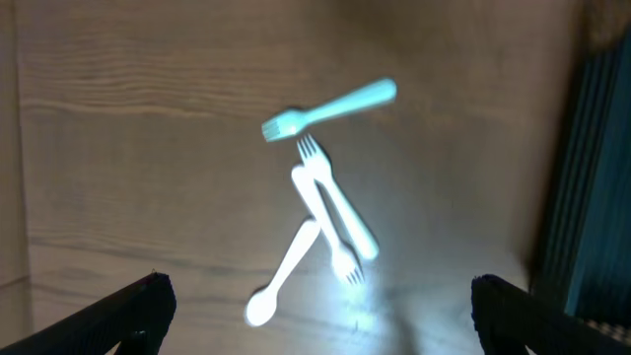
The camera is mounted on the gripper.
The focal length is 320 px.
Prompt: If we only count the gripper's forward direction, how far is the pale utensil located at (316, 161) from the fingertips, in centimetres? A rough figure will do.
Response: 27

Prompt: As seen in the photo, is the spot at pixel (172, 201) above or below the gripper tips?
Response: above

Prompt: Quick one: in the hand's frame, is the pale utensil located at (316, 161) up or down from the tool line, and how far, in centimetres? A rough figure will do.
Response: 8 down

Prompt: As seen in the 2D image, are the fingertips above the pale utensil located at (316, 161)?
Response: no

